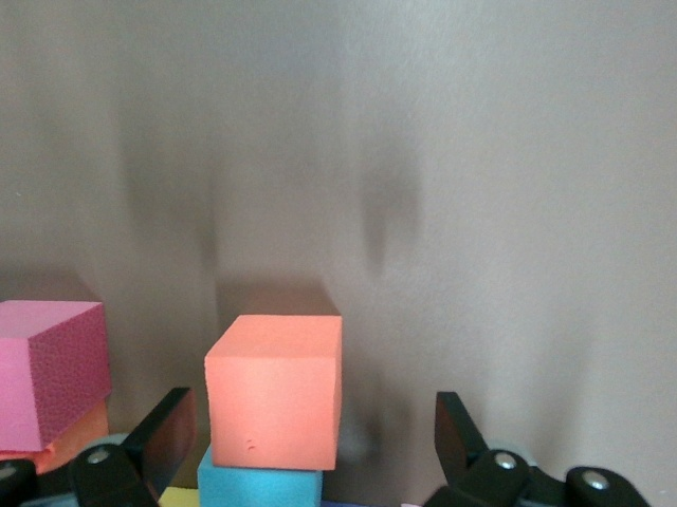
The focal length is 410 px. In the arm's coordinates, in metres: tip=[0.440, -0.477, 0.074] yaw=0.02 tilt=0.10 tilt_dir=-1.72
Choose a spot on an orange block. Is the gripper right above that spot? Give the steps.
Orange block: pixel (275, 389)
Spot straight below the gripper: (320, 383)
Offset right in the picture ~ -0.021 m
Offset up in the picture ~ -0.002 m
Picture right, in the arm's axes = (cos(yaw), sin(yaw)) = (cos(0.02), sin(0.02)) = (1.000, 0.020)
Picture up, in the arm's axes = (-sin(yaw), cos(yaw)) = (-0.020, 1.000)
Move = offset right * picture right + offset up * picture up = -0.021 * (1.000, 0.020) + (-0.002) * (-0.020, 1.000) = (-0.021, -0.002) m
Goal = tip + move = (0.440, -0.477) + (-0.021, -0.002) = (0.419, -0.479) m
Distance to move = sqrt((-0.021)**2 + (-0.002)**2) = 0.021 m
Lined up (within 0.02 m)? 0.021 >= 0.02, so no
